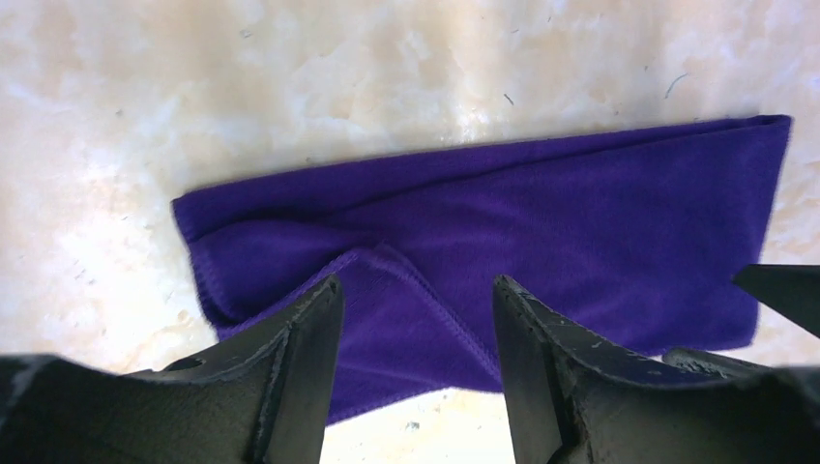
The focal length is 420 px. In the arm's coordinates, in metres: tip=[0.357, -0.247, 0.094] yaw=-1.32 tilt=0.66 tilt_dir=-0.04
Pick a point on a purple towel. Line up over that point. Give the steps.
Purple towel: pixel (619, 217)
Spot straight below the gripper: (388, 240)
Gap right in the picture ≈ 0.139 m
Gap up in the picture ≈ 0.005 m
Picture right, in the arm's axes = (cos(yaw), sin(yaw)) = (cos(-1.32), sin(-1.32)) = (0.248, -0.969)
Picture up, in the arm's axes = (-sin(yaw), cos(yaw)) = (0.969, 0.248)
Move = gap right × picture right + gap up × picture up = 0.139 × (0.248, -0.969) + 0.005 × (0.969, 0.248) = (0.039, -0.133) m
Target = tip + move = (0.357, -0.247) + (0.039, -0.133) = (0.396, -0.380) m
Length of the move = √(0.039² + (-0.133)²) = 0.139 m
Already lined up (within 0.02 m)? 0.139 ≥ 0.02, so no
